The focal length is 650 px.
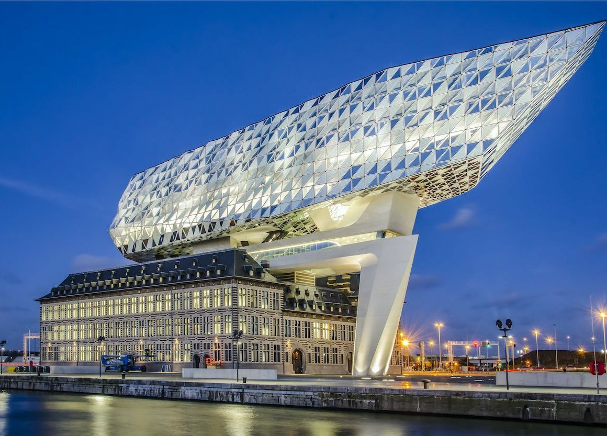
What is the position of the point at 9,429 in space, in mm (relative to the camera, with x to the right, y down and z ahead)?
(-15374, 11089, 33844)

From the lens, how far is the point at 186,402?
49.0 m

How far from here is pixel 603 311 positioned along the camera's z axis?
5784cm

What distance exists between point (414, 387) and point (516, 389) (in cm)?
893

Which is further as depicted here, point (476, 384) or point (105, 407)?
point (476, 384)

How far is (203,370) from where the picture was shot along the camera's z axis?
61.9 meters

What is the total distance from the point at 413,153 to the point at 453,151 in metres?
4.74

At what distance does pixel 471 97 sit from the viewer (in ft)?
239

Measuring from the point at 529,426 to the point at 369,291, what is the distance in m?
46.3

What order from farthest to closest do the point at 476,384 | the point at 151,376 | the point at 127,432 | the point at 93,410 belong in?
1. the point at 151,376
2. the point at 476,384
3. the point at 93,410
4. the point at 127,432

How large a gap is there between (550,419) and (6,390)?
2187 inches

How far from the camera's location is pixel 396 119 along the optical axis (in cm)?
7731

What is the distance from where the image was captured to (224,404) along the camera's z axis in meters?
46.8

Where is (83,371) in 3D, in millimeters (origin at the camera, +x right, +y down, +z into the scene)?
(-26982, 18801, 79312)

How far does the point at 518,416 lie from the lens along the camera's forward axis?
114 ft

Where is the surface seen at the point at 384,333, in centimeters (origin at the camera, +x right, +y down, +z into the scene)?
(992, 1410, 7888)

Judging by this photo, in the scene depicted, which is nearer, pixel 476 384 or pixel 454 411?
pixel 454 411

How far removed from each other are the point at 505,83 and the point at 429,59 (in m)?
9.93

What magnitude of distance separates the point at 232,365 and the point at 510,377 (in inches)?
1546

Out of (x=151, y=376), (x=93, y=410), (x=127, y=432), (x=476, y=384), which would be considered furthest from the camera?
(x=151, y=376)

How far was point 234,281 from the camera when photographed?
7975 centimetres

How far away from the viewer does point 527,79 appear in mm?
70188

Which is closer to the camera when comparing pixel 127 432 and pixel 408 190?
pixel 127 432
